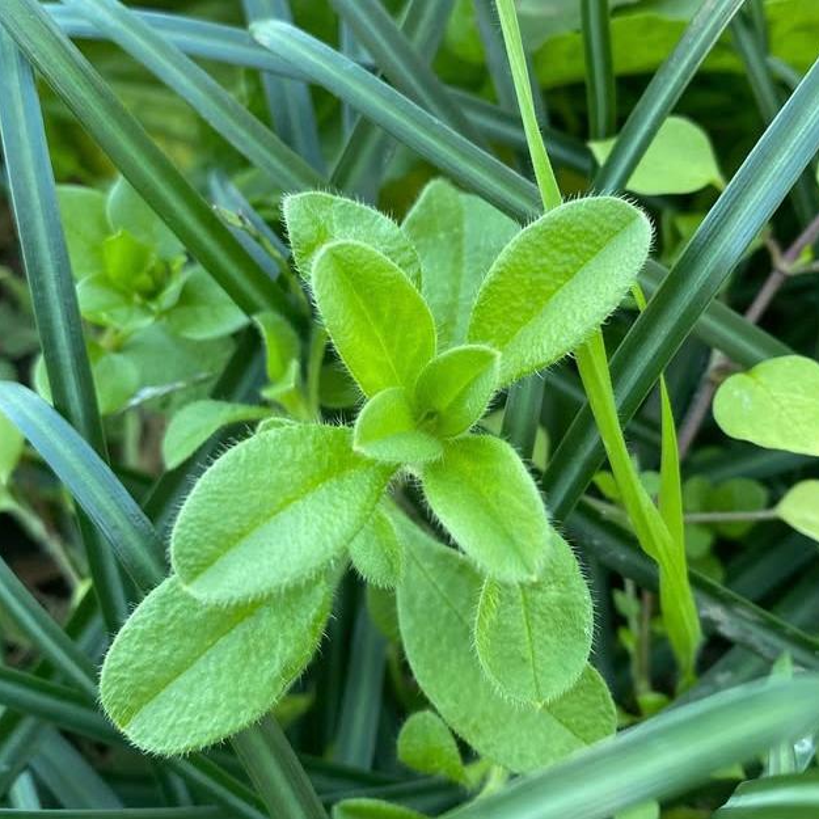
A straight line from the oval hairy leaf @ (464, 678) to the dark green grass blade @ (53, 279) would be 6 cm long.
